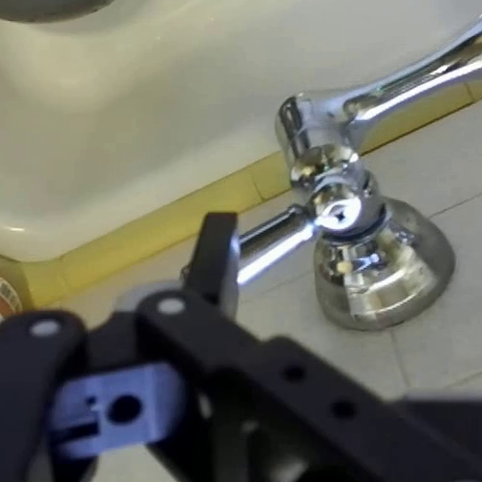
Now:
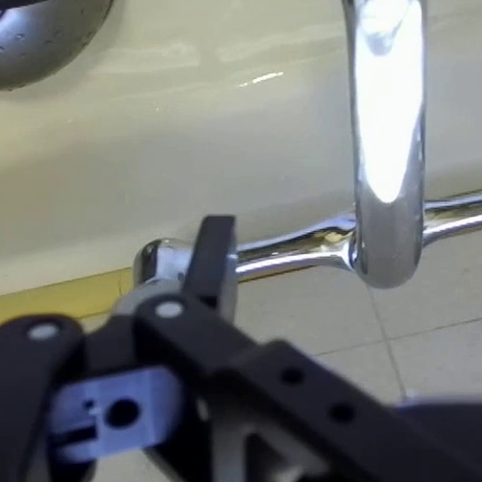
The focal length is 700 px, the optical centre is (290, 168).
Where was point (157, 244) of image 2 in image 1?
[292, 101]
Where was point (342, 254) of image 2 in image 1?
out of view
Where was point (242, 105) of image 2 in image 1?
out of view
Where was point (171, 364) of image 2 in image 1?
on the gripper
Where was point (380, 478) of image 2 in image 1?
on the gripper
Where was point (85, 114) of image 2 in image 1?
[172, 26]
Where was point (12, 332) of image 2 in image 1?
on the gripper
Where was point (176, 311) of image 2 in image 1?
on the gripper
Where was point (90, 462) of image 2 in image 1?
on the gripper
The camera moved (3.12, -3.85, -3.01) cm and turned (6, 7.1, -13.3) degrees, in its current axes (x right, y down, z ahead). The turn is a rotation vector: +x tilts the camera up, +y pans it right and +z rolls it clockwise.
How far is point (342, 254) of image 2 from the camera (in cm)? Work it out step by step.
Same point in image 1: out of view, so can't triangulate
Estimated depth ≈ 32.4 cm
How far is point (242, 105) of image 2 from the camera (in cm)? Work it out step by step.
Same point in image 1: out of view, so can't triangulate
Estimated depth ≈ 60.9 cm
